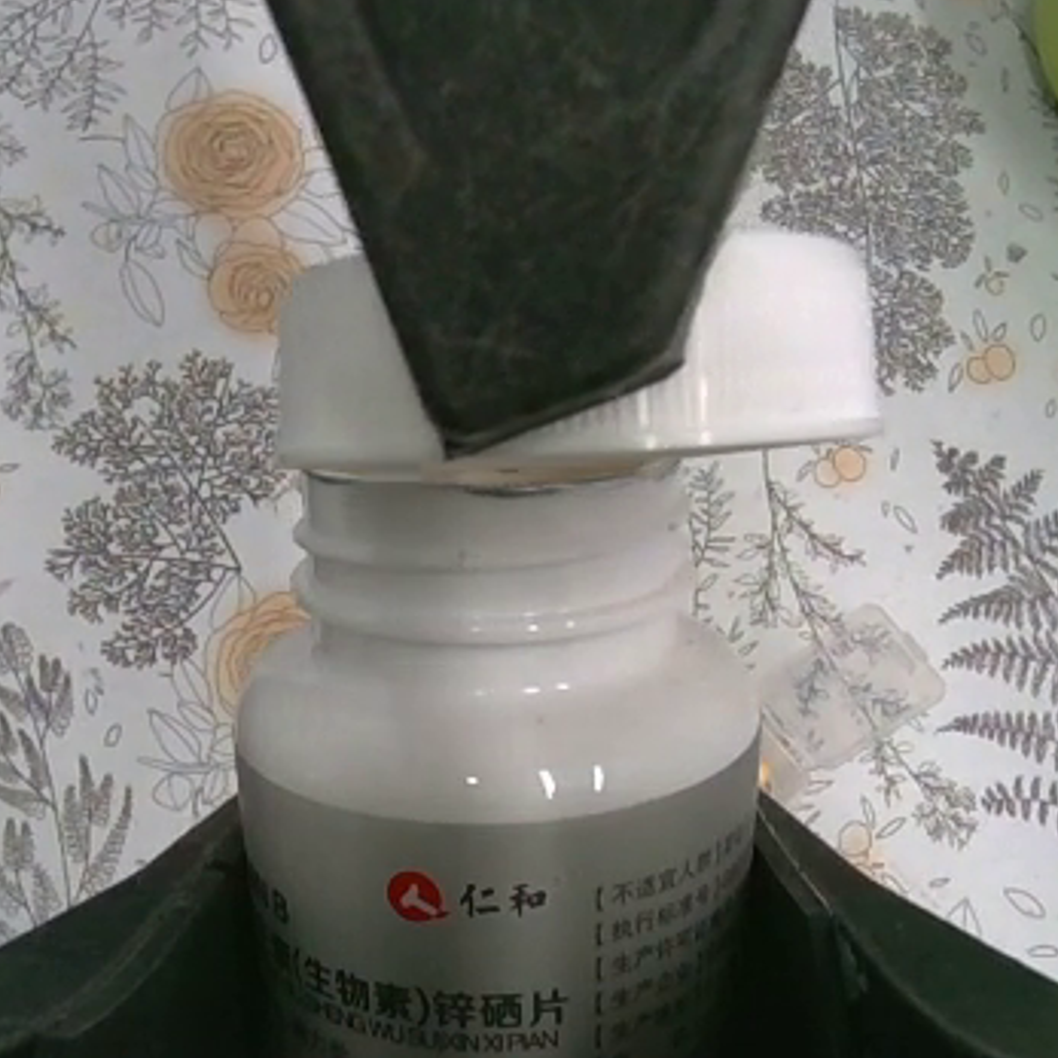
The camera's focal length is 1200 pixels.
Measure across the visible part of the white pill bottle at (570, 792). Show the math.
Actual span ≈ 4.6 cm
Opposite edges: (238, 755), (753, 813)
Span in pixels = sqrt((753 - 238)^2 + (813 - 755)^2) = 518 px
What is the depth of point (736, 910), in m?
0.113
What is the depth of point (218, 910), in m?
0.106
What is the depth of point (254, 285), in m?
0.324
